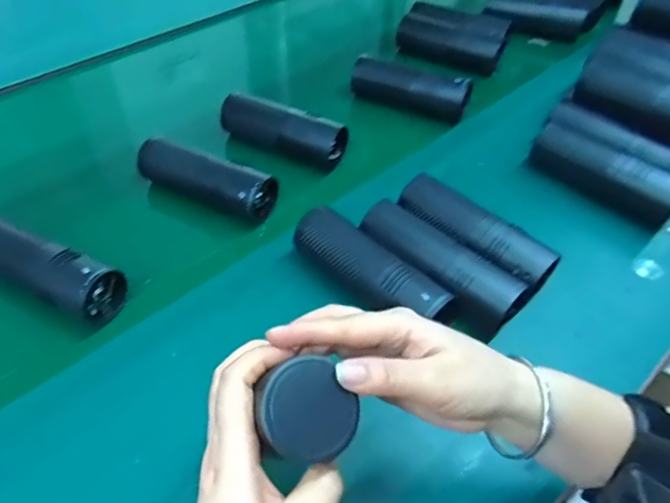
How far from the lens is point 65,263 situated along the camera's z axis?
1.496 feet

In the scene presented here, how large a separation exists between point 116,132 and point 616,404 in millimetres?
2080

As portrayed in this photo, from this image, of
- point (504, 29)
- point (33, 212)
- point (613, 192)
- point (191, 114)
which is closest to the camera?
point (613, 192)

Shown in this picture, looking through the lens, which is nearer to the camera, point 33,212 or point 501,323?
point 501,323

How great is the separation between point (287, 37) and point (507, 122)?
5.182 feet

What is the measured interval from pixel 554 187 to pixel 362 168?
0.802ft

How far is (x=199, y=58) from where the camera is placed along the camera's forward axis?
2018 millimetres

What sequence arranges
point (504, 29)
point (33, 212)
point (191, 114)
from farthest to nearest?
1. point (191, 114)
2. point (33, 212)
3. point (504, 29)

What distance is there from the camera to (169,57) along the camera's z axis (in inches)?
78.31

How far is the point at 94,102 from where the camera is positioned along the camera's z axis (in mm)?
1911

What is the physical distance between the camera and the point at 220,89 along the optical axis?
7.037 feet

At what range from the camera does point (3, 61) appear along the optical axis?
5.433ft

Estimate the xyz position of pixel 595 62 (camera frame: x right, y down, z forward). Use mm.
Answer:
(318, -231, 638)

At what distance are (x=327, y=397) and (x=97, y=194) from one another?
2.10 m

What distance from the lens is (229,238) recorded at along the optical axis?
2.134 feet

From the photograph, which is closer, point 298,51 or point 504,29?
point 504,29

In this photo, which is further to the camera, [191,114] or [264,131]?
[191,114]

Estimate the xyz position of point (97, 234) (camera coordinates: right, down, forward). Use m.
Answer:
(-1.041, -0.075, 2.186)

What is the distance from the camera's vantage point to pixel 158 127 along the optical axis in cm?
213.2

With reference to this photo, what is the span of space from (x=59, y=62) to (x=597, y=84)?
5.909ft

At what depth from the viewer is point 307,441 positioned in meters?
0.26

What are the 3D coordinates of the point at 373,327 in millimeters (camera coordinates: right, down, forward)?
(22, 44, 295)

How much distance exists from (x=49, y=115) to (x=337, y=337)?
1.99 meters
